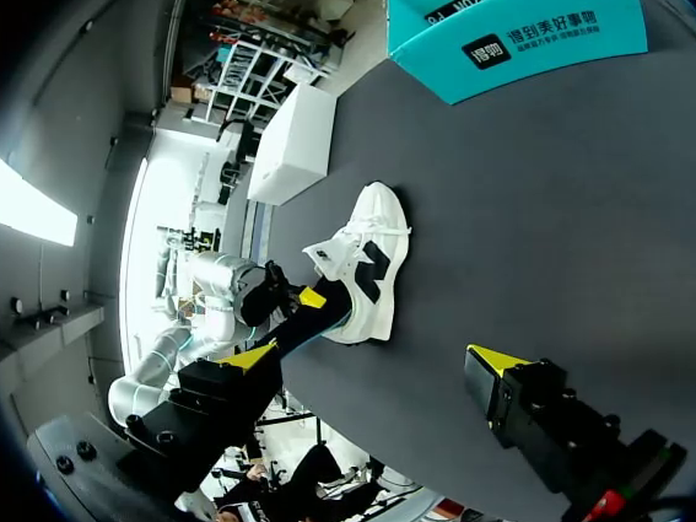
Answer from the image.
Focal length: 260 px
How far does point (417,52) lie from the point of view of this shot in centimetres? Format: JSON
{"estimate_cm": 26.2}
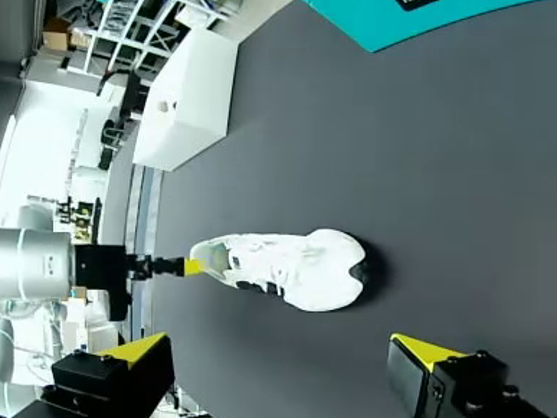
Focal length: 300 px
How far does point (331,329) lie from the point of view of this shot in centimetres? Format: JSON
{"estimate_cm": 38.9}
